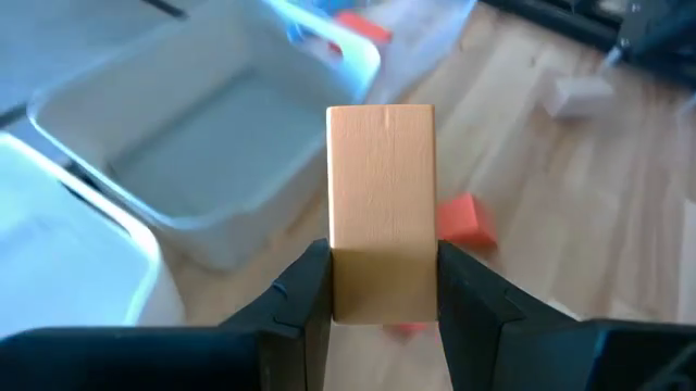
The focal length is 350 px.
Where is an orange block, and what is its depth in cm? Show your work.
Pixel: (464, 226)
Edge pixels: (467, 193), (467, 244)
Size in pixels = 244 − 193 = 51 px
Real size ≈ 3.9 cm
Depth = focal length × real size / size in pixels = 350 × 3.9 / 51 = 26.8 cm
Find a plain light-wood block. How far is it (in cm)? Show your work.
Pixel: (381, 144)
Edge pixels: (380, 105), (384, 322)
Size in pixels = √((384 − 380)² + (322 − 105)²) = 217 px
Real size ≈ 5.9 cm
Depth = focal length × real size / size in pixels = 350 × 5.9 / 217 = 9.5 cm
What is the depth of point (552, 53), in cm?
44.2
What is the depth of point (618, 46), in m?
0.438
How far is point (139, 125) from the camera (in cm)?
26.6
